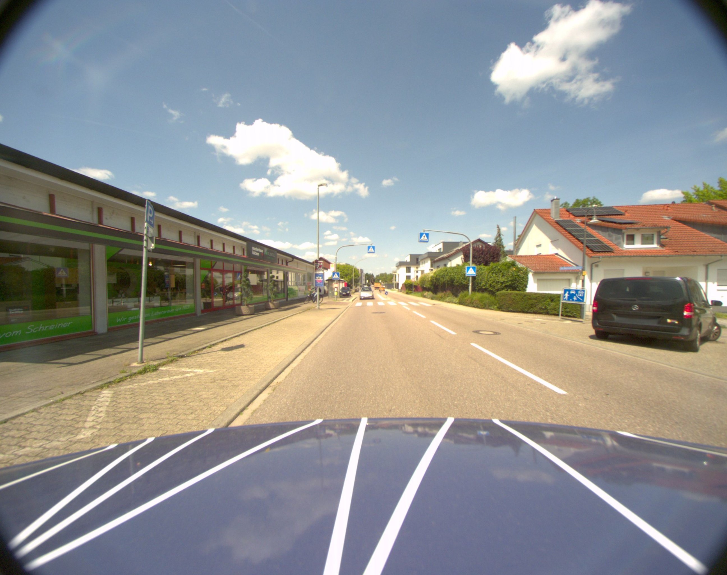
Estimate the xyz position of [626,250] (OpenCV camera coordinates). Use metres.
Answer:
(16.42, -2.50, 16.05)

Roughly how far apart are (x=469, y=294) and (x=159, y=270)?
21722mm

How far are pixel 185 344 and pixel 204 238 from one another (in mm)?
7972

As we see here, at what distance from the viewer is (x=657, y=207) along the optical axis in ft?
68.4

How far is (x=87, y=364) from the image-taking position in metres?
5.12

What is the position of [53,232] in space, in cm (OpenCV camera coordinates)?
(-607, -113, 498)

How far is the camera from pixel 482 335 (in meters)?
8.57

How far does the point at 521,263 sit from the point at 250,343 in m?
19.3

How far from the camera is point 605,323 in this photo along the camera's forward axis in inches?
268

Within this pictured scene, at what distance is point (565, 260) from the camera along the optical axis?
739 inches

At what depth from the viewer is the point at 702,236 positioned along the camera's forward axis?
654 inches

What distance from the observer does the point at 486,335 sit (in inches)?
332

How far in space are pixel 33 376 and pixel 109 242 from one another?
3.12 m

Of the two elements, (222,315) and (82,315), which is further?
(222,315)

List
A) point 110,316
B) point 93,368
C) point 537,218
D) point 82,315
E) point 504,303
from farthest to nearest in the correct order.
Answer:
point 537,218 > point 504,303 > point 82,315 > point 110,316 > point 93,368

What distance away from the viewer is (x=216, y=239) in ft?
44.1

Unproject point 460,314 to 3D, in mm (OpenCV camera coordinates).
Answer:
(5617, 1419, 14940)

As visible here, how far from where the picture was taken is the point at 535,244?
23013 mm

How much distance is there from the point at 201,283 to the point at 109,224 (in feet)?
15.8

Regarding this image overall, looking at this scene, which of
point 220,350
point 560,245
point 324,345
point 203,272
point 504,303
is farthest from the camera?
point 560,245

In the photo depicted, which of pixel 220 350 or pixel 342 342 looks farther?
pixel 342 342

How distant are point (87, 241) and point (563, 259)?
2470 cm

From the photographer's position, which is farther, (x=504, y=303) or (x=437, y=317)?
(x=504, y=303)
